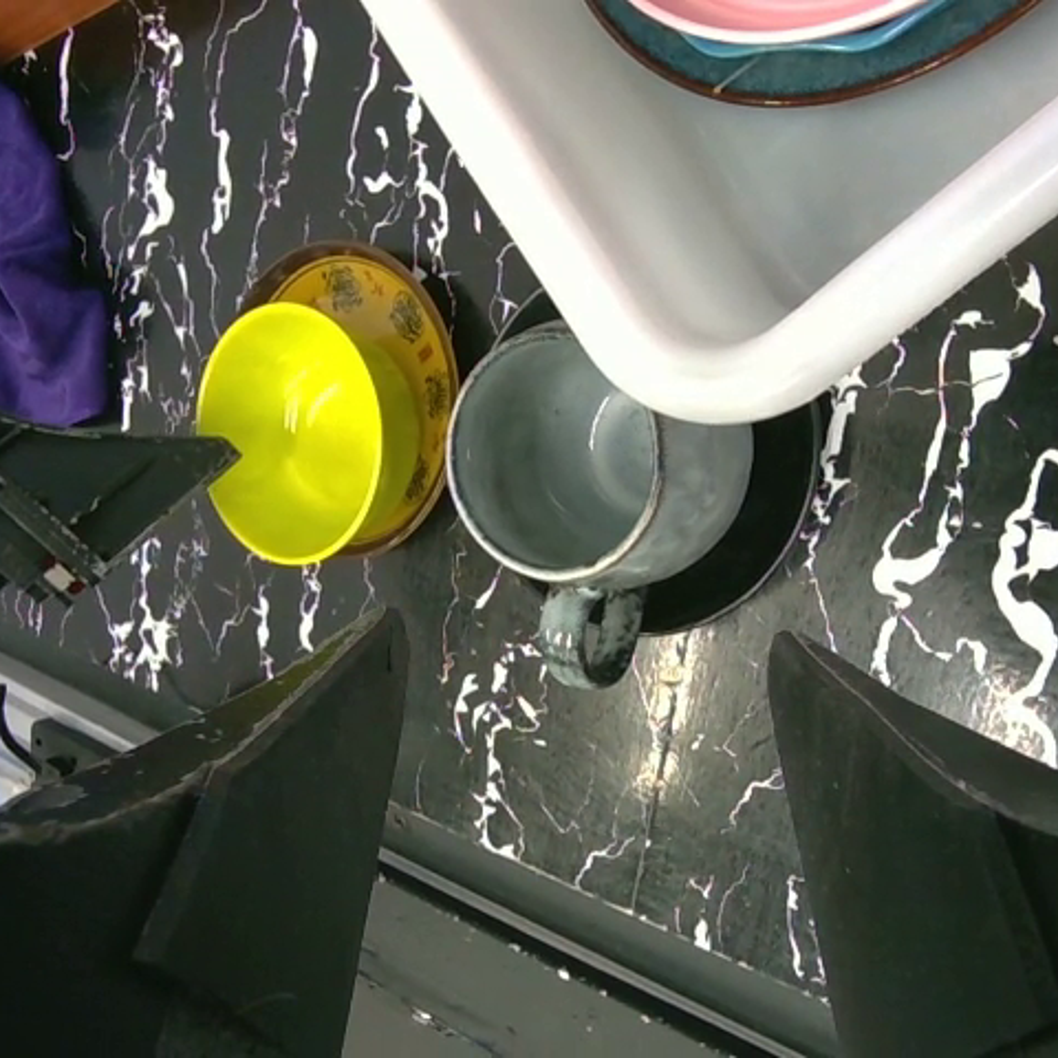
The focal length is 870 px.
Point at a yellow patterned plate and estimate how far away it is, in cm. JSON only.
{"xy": [355, 285], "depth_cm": 40.8}
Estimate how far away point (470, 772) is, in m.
0.418
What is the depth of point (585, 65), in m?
0.298
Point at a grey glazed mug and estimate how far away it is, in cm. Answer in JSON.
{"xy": [596, 494], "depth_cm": 35.5}
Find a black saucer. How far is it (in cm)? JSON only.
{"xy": [728, 574], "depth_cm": 32.4}
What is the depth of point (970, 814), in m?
0.072
